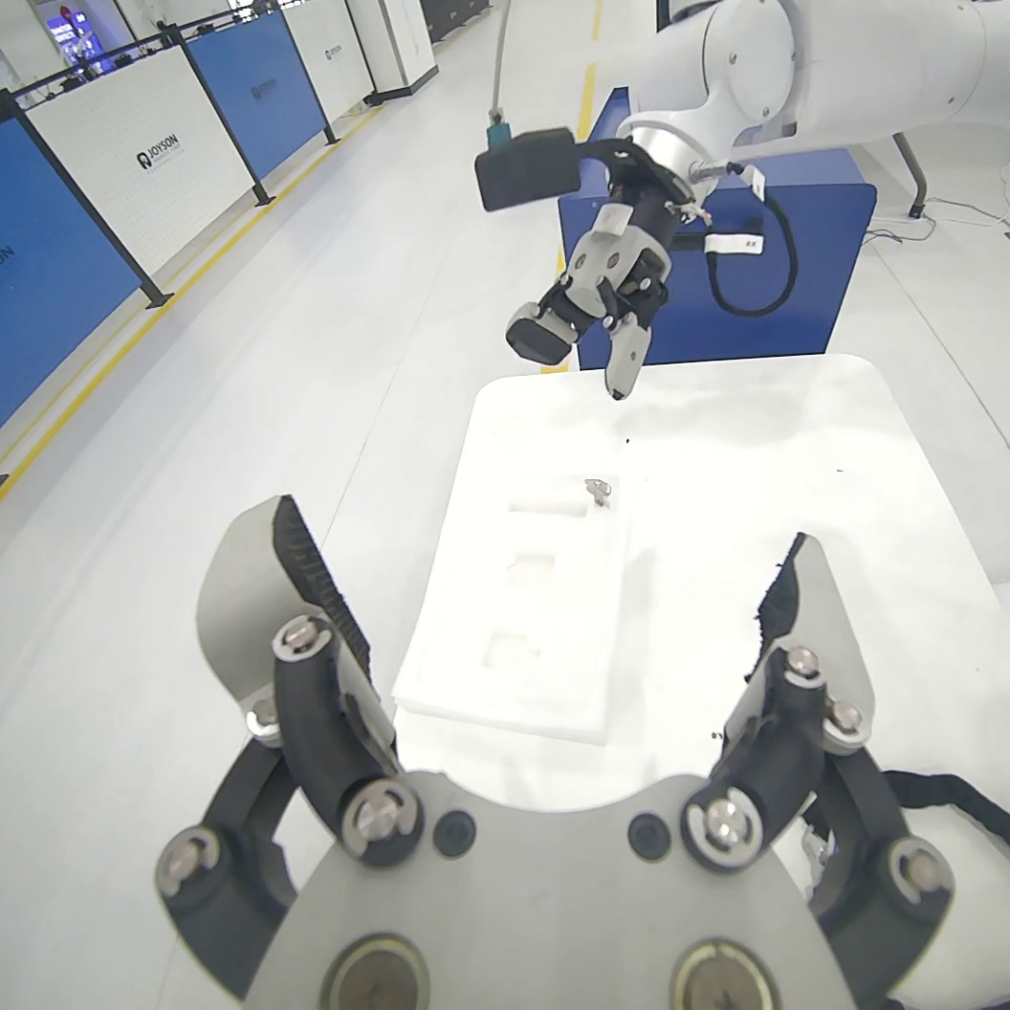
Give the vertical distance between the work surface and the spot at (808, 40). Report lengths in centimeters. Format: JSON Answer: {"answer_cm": 39.5}
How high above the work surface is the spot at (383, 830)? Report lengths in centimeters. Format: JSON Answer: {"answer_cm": 38.2}
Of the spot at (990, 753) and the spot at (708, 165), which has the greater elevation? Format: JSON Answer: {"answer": "spot at (708, 165)"}
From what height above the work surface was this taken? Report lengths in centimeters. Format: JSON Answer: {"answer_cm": 44.8}
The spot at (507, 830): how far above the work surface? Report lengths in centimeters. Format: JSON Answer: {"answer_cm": 37.8}
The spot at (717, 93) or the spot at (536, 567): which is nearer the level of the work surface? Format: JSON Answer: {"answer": "spot at (536, 567)"}
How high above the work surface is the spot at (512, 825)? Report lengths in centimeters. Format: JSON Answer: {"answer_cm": 37.8}
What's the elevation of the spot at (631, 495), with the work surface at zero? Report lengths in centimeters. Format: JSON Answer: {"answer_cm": 0.0}
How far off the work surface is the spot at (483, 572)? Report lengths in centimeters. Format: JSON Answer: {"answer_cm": 3.0}
